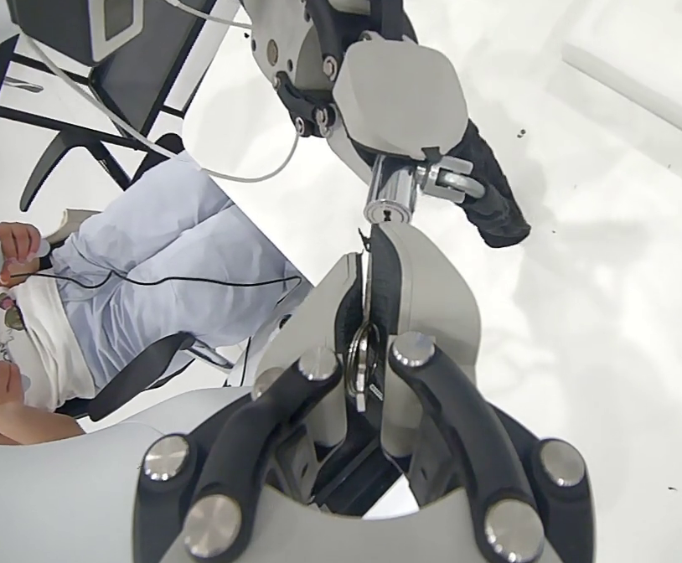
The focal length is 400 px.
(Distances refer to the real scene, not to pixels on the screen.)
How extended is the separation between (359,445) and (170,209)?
23.43 inches

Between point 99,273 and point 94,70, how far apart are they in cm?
73.8

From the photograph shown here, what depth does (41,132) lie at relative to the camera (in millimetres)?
2192

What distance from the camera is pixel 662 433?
1.101 ft

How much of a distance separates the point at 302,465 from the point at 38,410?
2.810 ft

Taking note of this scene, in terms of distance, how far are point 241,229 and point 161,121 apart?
1107mm

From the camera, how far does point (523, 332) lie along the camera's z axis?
397mm

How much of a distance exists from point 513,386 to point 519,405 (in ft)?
0.063

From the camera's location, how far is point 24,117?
85.8 centimetres

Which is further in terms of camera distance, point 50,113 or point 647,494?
point 50,113

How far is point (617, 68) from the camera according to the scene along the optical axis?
0.303m

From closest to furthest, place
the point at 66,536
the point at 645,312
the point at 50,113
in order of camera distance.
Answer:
1. the point at 66,536
2. the point at 645,312
3. the point at 50,113

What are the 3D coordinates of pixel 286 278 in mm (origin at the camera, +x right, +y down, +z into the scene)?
(-109, -7, 790)

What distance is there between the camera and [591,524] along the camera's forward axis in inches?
2.39

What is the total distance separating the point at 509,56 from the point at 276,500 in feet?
1.495

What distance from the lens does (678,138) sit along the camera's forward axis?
312 millimetres

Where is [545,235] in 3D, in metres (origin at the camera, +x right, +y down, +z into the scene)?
(0.202, -0.046, 0.380)

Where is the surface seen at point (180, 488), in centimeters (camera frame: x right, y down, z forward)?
(-2.7, 3.4, 7.0)

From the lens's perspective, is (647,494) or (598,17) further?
(647,494)

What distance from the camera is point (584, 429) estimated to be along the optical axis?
371 mm

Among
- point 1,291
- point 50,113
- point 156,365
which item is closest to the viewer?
point 156,365

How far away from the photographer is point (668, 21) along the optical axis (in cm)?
28.4
